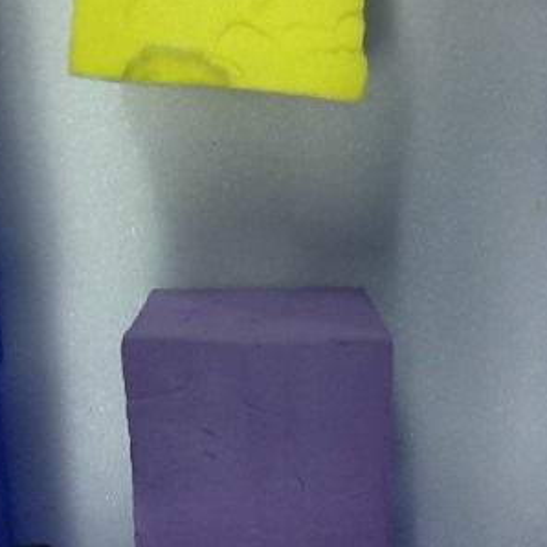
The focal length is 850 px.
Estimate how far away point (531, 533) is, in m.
0.244
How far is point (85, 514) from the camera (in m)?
0.246
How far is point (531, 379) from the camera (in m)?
0.238
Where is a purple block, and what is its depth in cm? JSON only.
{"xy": [261, 446], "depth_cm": 18.2}
